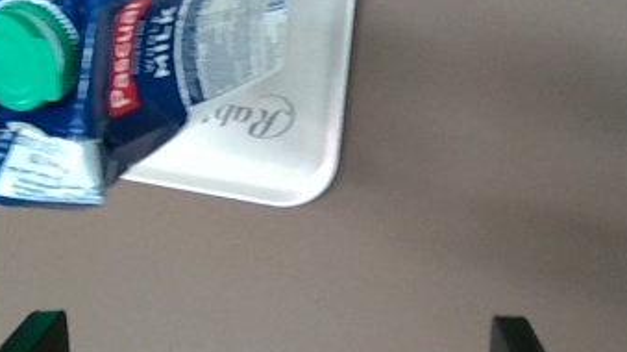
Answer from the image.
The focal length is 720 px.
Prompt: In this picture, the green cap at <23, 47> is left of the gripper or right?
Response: Pretty sure it's left.

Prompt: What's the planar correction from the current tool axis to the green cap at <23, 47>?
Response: Shift 7.9 centimeters left and 6.2 centimeters up.

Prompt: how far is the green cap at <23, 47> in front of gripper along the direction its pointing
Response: 5.2 centimeters more.

